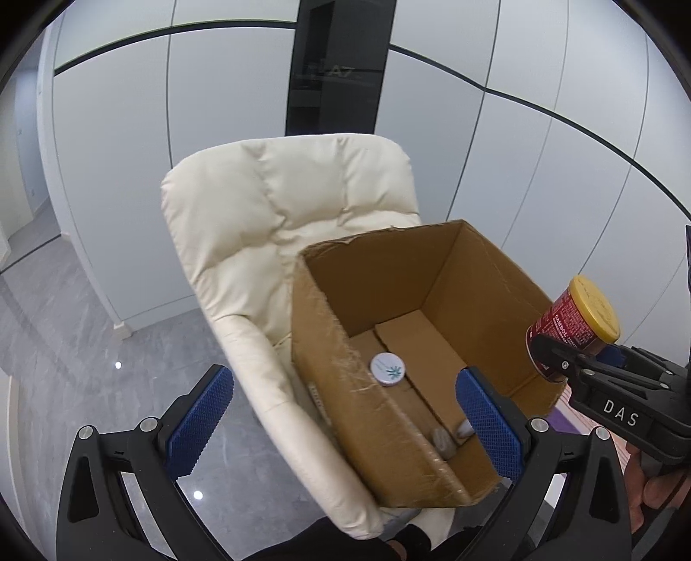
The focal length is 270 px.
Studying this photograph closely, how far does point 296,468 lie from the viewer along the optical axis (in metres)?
0.213

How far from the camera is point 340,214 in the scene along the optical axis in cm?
52.9

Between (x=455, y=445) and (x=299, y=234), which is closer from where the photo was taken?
(x=455, y=445)

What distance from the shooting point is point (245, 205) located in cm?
36.5

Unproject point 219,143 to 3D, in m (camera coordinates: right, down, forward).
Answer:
(-0.377, -0.453, 0.650)

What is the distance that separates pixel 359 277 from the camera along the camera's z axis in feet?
1.162

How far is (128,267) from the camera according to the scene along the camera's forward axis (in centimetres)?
69.9

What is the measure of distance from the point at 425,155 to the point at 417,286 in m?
0.987

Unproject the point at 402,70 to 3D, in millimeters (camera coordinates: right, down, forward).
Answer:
(233, -877, 755)

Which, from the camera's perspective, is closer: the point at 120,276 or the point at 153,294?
the point at 120,276

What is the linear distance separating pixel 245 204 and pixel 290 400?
28.2 cm

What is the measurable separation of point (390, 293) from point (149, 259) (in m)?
0.824

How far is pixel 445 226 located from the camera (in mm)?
376

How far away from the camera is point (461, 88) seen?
937mm

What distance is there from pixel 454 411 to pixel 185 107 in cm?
96.3

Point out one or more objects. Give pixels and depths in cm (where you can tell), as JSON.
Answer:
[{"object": "cream chair", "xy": [259, 225], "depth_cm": 39.5}, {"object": "can", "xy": [575, 319]}, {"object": "dark glass column", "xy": [341, 65]}, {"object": "open cardboard box", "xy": [328, 345], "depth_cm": 22.8}, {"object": "small white round tin", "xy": [388, 369], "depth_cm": 40.6}]

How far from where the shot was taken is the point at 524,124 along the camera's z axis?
0.924 metres
